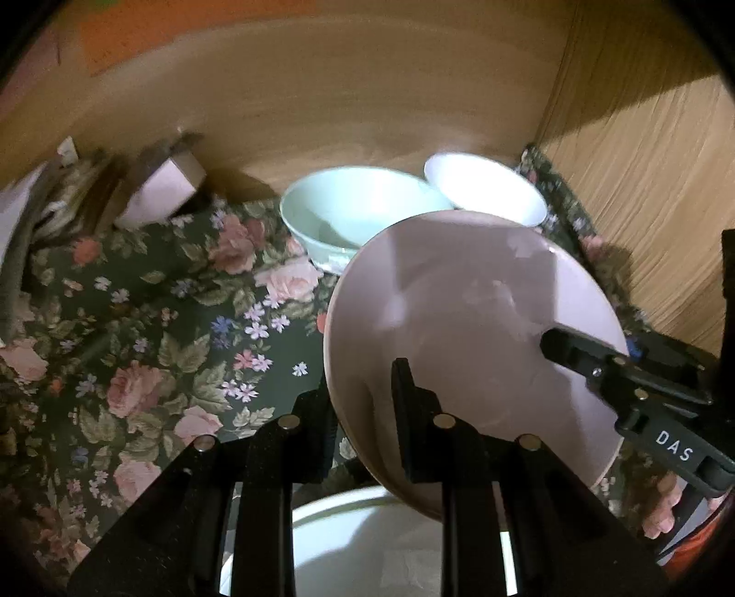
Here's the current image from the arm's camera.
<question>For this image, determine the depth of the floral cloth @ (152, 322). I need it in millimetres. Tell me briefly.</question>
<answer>In this image, the depth of the floral cloth @ (152, 322) is roughly 184 mm.</answer>
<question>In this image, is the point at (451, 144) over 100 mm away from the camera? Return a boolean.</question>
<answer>True</answer>
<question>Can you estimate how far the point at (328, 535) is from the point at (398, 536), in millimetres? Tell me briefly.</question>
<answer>From the point at (398, 536) to the point at (328, 535) it is 43 mm.</answer>
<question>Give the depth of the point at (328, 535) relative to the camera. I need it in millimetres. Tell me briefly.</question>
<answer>The estimated depth of the point at (328, 535) from the camera is 101 mm.</answer>
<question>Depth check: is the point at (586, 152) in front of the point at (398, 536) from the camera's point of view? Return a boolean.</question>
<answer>False</answer>
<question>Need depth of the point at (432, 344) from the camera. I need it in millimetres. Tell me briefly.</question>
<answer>The z-distance from the camera to the point at (432, 344) is 148 mm.</answer>
